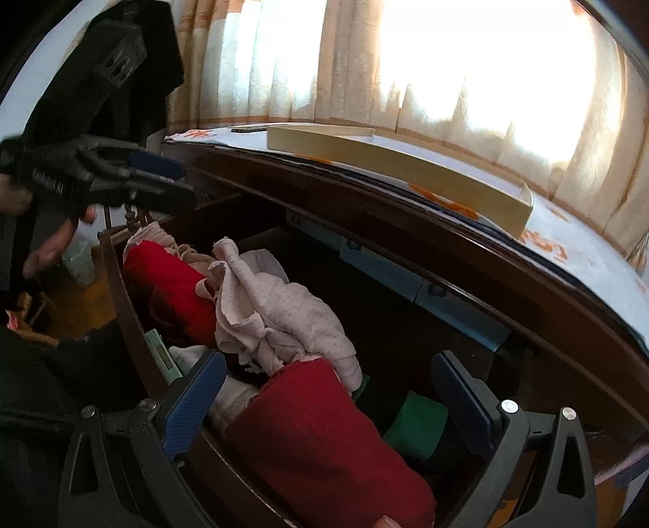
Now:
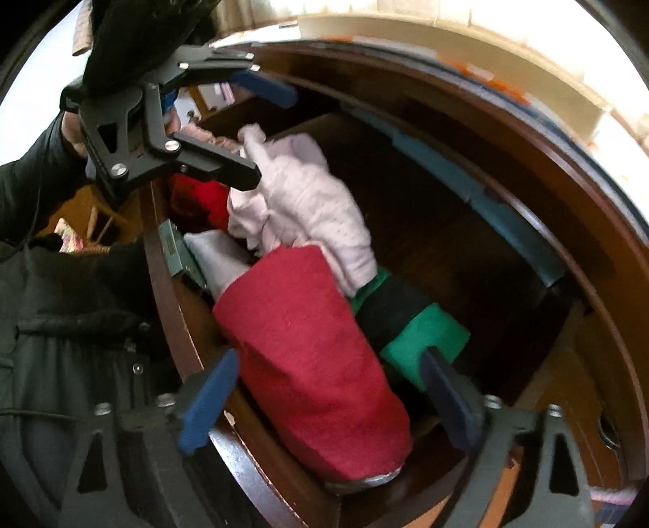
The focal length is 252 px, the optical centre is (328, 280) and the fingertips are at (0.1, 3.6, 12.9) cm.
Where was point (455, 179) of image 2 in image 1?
[401, 283]
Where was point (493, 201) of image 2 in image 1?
[436, 296]
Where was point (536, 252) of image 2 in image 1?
[479, 327]
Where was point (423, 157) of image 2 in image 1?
[371, 268]
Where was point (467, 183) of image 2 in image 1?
[412, 285]
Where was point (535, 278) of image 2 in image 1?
[482, 348]
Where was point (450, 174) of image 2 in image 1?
[397, 280]
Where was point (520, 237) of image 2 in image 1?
[463, 319]
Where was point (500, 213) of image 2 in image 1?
[443, 305]
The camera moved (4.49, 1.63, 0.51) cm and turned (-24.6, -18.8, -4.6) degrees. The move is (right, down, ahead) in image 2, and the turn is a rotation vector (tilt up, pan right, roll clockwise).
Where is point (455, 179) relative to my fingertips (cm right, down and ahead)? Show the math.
Match in image 1: (401, 283)
Lens distortion: too large to triangulate
Estimated depth ≈ 22.6 cm
Right of the camera ≈ 13.4 cm
Down from the camera ≈ -10.6 cm
Offset = (right, down, depth) - fingertips = (13.4, -10.6, 22.6) - (0.1, 3.6, 12.9) = (13.3, -14.2, 9.7) cm
Between the fingers? no
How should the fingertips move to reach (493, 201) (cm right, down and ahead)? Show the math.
Match in image 1: (436, 296)
Lens distortion: too large to triangulate
Estimated depth ≈ 20.0 cm
Right of the camera ≈ 16.2 cm
Down from the camera ≈ -7.7 cm
Offset = (right, down, depth) - fingertips = (16.2, -7.7, 20.0) - (0.1, 3.6, 12.9) = (16.1, -11.3, 7.1) cm
Between the fingers? no
